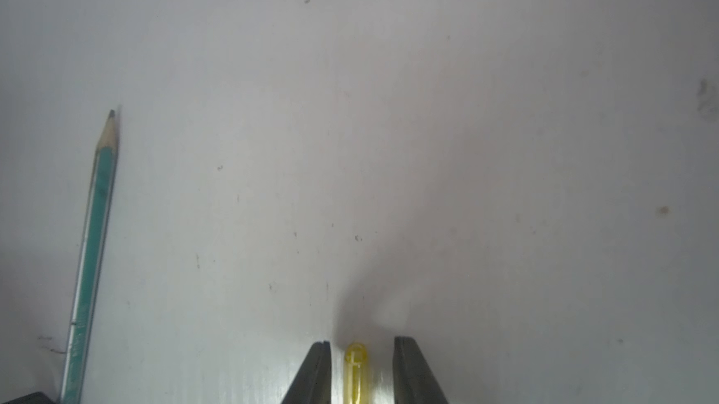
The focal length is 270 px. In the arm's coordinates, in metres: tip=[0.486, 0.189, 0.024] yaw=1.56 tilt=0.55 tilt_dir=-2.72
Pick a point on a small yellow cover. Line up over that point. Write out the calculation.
Small yellow cover: pixel (356, 383)
Where the gripper would land: (352, 348)
Offset right in the image: about 0.001 m
Offset up in the image: about -0.011 m
Image right, in the arm's axes = (cos(yaw), sin(yaw)) = (cos(1.56), sin(1.56)) = (0.011, 1.000)
Image up, in the arm's axes = (-sin(yaw), cos(yaw)) = (-1.000, 0.011)
Move = offset right * image right + offset up * image up = 0.001 * (0.011, 1.000) + (-0.011) * (-1.000, 0.011) = (0.011, 0.001) m
Goal = tip + move = (0.486, 0.189) + (0.011, 0.001) = (0.497, 0.190) m
Length of the move = sqrt(0.011^2 + 0.001^2) = 0.011 m
Lined up before moving (within 0.02 m)? 0.011 < 0.02, so yes
